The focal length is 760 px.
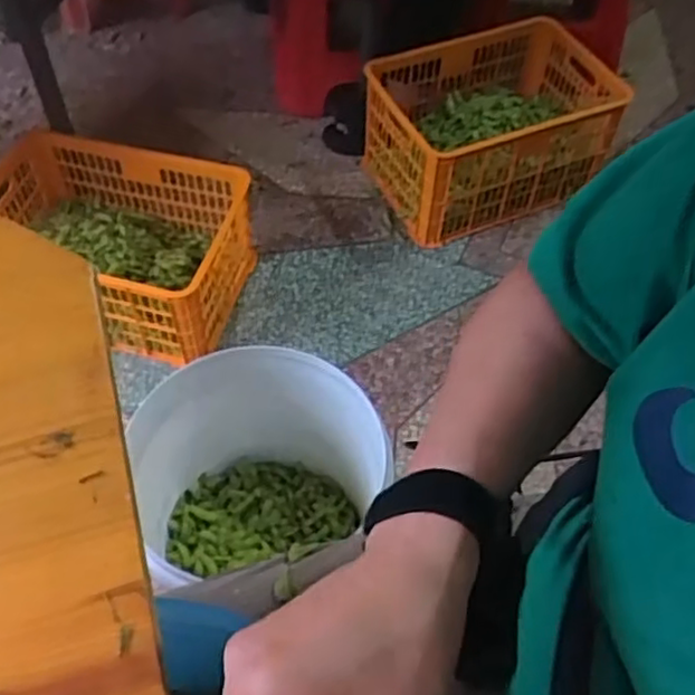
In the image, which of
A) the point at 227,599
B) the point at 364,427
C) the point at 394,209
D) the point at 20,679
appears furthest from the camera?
the point at 394,209

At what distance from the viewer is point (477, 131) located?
5.004ft

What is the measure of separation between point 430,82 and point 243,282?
1.838 ft

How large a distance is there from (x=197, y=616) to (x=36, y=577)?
0.156 metres

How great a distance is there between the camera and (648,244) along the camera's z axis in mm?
332

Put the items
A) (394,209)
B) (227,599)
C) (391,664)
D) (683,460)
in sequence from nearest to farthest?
1. (391,664)
2. (683,460)
3. (227,599)
4. (394,209)

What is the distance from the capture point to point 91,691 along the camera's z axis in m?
0.329

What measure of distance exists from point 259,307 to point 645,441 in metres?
1.162

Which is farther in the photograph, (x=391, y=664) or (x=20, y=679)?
(x=20, y=679)

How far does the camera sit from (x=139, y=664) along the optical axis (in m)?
0.335

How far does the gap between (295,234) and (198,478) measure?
2.077ft

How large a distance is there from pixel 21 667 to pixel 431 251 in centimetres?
124.9

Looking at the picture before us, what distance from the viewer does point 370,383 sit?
1337 millimetres

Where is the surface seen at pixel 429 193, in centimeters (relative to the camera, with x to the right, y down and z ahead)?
(15.0, -28.1, 138.7)

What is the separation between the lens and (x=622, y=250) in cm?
34.8

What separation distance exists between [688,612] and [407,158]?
127.3cm

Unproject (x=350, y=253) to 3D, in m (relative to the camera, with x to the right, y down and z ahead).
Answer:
(0.006, -0.188, 1.510)

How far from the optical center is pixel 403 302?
1.437 m

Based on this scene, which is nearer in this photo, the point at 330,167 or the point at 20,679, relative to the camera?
the point at 20,679

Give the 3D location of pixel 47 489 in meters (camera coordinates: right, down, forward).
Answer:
(-0.153, 0.073, 0.385)

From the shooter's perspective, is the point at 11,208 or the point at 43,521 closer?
the point at 43,521

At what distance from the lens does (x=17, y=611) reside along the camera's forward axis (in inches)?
13.78

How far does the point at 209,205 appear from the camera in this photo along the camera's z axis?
4.777 feet
